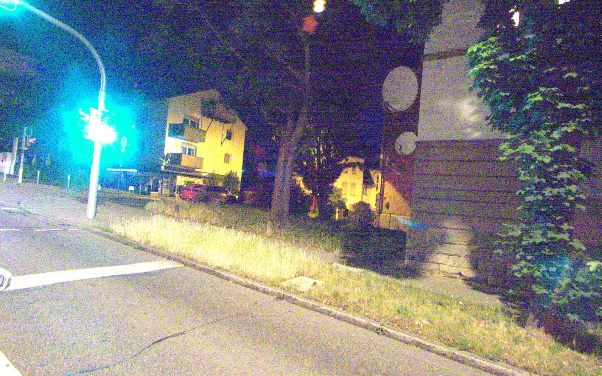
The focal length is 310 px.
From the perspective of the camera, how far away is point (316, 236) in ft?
33.5

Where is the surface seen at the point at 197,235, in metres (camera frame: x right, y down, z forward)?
(-2.43, 0.87, 7.13)

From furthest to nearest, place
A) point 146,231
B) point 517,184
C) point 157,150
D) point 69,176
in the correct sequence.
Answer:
point 157,150, point 69,176, point 146,231, point 517,184

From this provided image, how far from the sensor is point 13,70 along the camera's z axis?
21.7 metres

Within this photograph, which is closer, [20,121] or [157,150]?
[20,121]

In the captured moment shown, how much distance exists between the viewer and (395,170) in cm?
2135

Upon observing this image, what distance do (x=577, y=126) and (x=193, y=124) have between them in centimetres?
3551

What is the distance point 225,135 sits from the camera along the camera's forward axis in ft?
117

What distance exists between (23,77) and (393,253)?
24.5m

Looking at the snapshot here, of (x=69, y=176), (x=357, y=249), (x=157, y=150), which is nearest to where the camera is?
(x=357, y=249)

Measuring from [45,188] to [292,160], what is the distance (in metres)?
16.1

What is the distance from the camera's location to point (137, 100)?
33.4 meters

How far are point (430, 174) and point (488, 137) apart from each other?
4.46 ft

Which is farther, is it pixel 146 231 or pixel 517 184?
pixel 146 231

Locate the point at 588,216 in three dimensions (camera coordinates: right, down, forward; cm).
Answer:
(522, 36, 564)

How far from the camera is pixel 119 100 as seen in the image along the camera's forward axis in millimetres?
35219

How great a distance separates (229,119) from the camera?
33366mm

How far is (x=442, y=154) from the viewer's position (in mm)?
7044

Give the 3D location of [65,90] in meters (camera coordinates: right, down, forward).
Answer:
(-18.06, -7.77, 23.61)

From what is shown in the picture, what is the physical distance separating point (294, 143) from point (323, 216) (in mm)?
7174

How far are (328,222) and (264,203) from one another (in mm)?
4870

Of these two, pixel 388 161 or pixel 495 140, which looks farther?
pixel 388 161

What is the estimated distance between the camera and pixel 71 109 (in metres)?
40.3
